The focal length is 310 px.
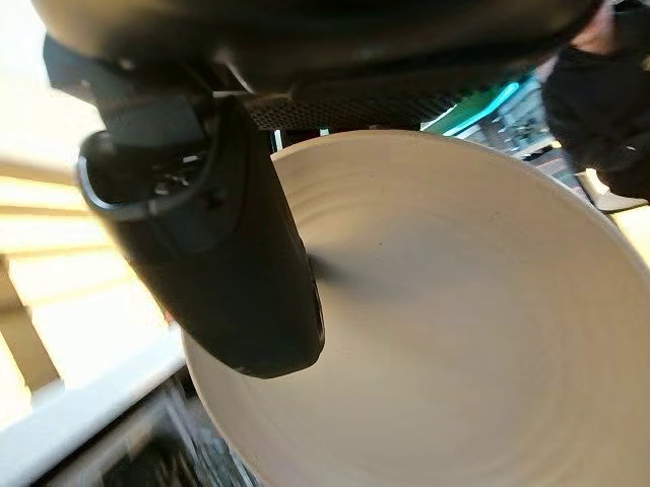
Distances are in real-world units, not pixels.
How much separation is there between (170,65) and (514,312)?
0.432 ft

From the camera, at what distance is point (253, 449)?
16.5 centimetres

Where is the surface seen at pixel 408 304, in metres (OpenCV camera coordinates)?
(0.037, 0.023, 0.135)

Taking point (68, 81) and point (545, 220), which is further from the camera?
point (545, 220)

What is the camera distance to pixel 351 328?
0.490ft

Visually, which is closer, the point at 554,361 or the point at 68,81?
the point at 68,81

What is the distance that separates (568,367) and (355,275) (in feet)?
0.282

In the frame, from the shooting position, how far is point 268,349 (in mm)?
81

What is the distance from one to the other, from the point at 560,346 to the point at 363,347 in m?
0.078

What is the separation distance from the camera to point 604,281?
0.093m

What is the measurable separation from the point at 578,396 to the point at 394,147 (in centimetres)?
11.3

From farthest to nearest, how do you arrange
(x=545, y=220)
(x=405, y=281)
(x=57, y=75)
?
(x=405, y=281) > (x=545, y=220) > (x=57, y=75)

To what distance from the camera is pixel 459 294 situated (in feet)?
0.414

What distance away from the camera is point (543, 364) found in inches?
4.69

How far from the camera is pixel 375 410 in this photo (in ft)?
0.510

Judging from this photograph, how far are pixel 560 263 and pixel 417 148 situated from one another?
0.196ft

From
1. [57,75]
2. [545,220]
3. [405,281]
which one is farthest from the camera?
[405,281]

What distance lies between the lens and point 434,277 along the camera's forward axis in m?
0.127

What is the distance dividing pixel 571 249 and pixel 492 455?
96 millimetres

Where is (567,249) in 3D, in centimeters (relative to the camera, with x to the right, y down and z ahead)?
(7.5, -0.1, 9.6)

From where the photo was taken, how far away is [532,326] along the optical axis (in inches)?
4.64

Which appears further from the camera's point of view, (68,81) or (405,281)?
(405,281)

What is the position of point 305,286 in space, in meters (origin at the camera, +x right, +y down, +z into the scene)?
(-0.005, 0.009, 0.080)
